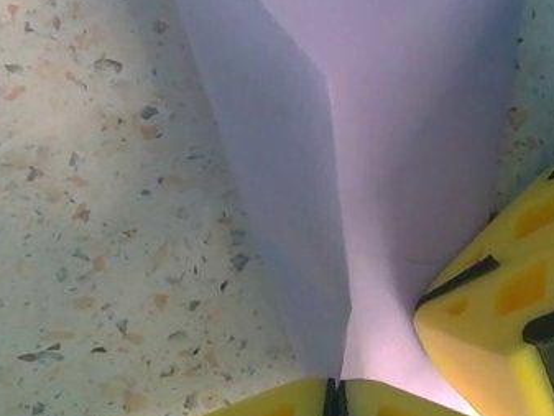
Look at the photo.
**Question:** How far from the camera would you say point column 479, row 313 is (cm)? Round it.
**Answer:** Approximately 11 cm

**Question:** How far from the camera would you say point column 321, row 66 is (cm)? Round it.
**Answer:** Approximately 12 cm

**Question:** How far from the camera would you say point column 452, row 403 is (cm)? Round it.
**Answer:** Approximately 13 cm

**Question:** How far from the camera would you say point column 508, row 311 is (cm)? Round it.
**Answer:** Approximately 10 cm

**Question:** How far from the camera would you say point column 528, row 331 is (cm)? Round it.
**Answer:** Approximately 9 cm

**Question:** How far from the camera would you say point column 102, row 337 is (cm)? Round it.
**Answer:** Approximately 12 cm

